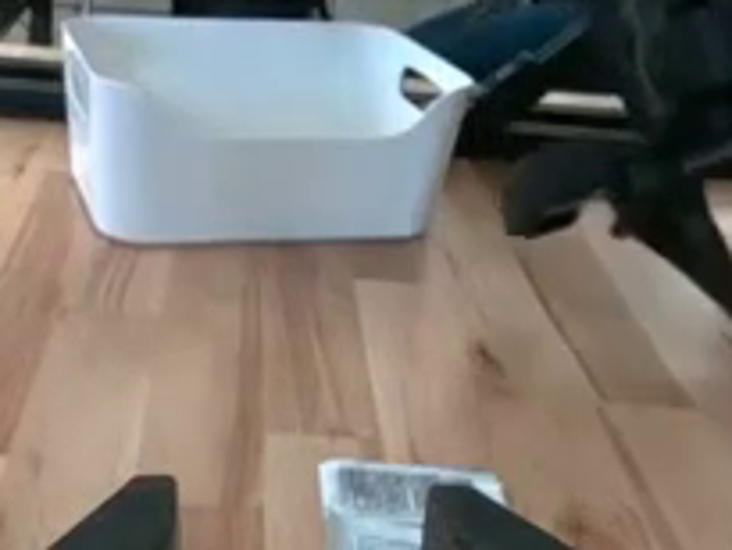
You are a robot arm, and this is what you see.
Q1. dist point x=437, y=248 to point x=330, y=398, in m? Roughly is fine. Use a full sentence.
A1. The vector from point x=437, y=248 to point x=330, y=398 has a length of 0.18 metres.

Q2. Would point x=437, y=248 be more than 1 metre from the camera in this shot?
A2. No

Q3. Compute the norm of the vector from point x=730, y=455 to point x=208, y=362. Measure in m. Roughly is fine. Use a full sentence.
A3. The straight-line distance between point x=730, y=455 and point x=208, y=362 is 0.21 metres.

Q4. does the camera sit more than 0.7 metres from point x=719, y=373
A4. No

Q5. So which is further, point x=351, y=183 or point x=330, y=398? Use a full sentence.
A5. When point x=351, y=183 and point x=330, y=398 are compared by camera distance, the farther is point x=351, y=183.

